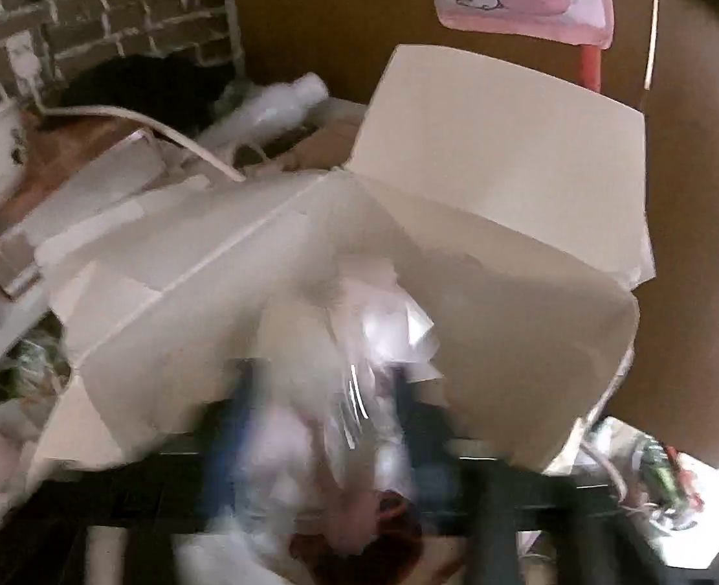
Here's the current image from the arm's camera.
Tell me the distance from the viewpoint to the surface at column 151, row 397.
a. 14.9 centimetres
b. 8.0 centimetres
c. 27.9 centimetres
a
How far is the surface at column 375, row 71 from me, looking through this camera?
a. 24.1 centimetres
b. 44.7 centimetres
b
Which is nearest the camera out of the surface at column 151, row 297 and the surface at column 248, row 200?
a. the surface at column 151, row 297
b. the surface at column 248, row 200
a
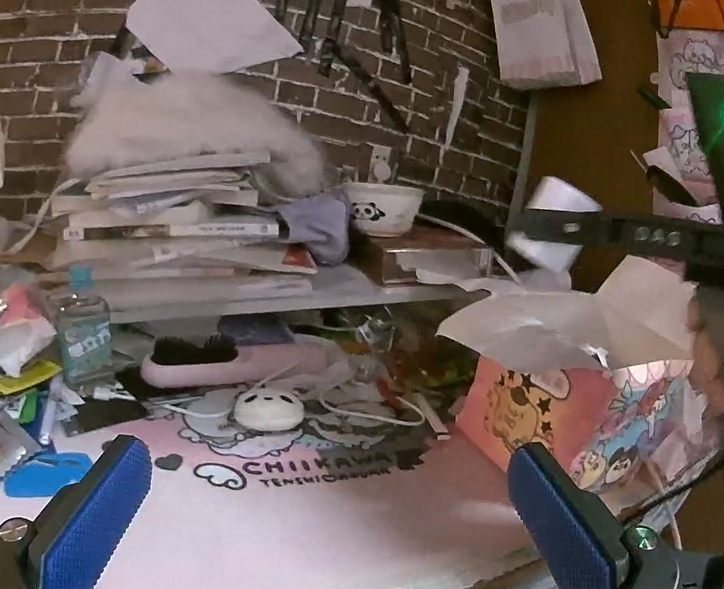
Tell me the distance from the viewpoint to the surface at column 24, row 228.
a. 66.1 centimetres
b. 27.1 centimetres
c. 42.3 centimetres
c
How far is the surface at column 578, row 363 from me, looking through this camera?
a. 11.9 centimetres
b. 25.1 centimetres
b
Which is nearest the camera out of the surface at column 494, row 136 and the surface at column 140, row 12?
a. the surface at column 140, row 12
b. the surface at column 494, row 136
a
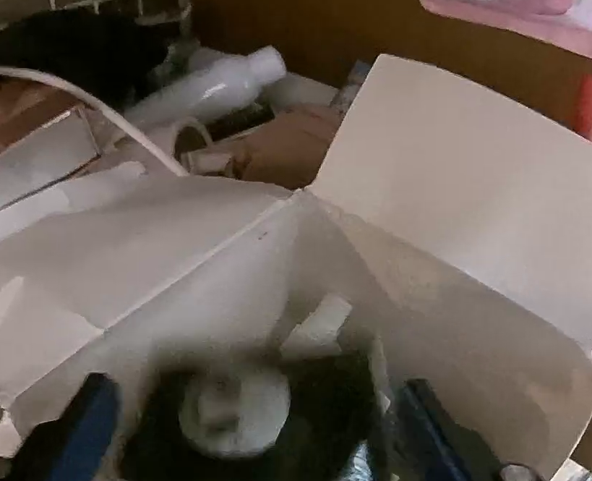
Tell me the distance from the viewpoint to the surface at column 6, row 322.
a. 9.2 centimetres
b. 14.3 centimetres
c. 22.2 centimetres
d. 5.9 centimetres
b
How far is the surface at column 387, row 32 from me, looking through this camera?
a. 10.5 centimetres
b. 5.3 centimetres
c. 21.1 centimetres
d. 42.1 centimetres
d
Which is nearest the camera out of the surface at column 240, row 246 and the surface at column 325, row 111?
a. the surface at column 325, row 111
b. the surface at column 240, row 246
b
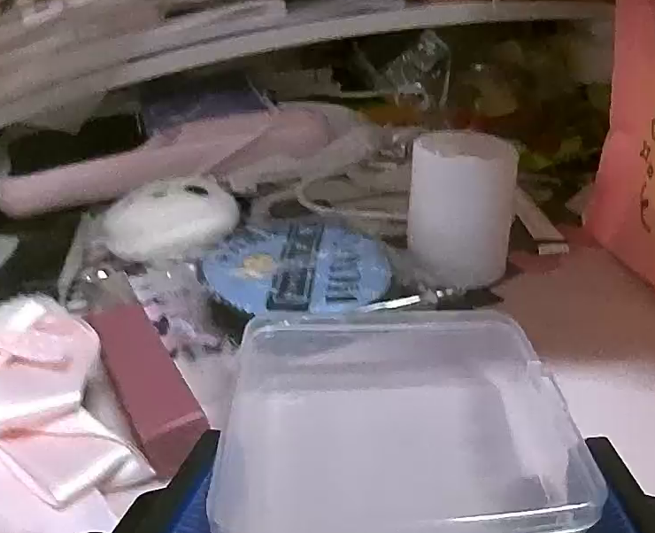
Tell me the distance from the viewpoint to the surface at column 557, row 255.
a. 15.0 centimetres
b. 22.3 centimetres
b
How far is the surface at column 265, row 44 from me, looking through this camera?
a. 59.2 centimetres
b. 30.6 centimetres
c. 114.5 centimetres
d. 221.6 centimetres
b
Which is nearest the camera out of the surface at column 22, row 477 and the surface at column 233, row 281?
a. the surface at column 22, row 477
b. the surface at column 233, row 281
a
